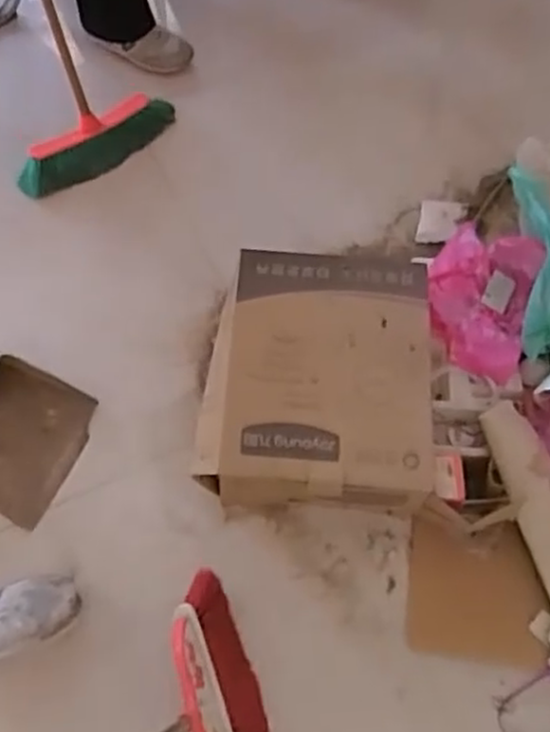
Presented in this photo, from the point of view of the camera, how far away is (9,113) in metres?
1.562

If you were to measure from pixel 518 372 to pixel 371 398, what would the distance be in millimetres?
332

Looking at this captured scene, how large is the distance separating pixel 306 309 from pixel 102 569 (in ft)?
1.860

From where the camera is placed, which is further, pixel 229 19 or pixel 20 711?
pixel 229 19

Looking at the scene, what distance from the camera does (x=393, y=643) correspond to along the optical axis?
4.276ft

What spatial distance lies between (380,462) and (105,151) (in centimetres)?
90.0

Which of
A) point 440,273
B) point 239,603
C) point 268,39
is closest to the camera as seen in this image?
point 239,603

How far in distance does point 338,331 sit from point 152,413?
0.376m

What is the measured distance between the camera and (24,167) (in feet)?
5.111

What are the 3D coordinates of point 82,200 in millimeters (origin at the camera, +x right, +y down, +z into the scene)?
(-413, -357, 1580)

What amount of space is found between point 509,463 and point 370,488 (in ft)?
0.922

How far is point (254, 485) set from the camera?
4.093ft

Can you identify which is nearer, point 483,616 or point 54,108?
point 483,616

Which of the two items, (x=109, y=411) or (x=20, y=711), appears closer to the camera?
(x=20, y=711)

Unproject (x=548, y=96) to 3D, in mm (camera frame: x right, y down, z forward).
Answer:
(760, -751, 2060)

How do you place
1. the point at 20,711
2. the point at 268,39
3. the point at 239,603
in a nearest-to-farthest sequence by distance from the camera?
the point at 20,711, the point at 239,603, the point at 268,39

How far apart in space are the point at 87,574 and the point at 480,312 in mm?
850

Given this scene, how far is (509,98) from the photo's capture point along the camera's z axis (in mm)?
2066

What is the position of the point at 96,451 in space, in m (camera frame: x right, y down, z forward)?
(-0.321, 0.152, 1.344)

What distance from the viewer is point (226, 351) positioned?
1.292 meters

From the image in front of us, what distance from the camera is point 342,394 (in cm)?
124.8

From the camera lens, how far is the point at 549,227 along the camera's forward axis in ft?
4.320

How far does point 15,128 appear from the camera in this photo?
5.142ft
